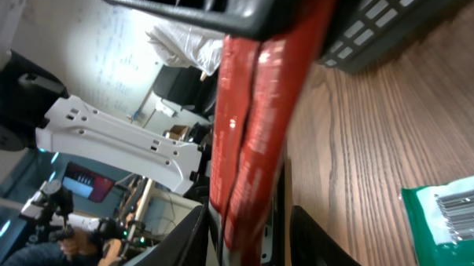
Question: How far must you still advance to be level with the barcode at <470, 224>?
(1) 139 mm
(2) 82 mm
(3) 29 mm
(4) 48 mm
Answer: (2) 82 mm

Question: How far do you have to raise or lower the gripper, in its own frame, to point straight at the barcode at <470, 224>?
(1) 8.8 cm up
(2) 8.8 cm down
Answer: (2) 8.8 cm down

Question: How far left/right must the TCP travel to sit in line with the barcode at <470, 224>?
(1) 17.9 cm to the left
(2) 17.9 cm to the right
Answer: (2) 17.9 cm to the right

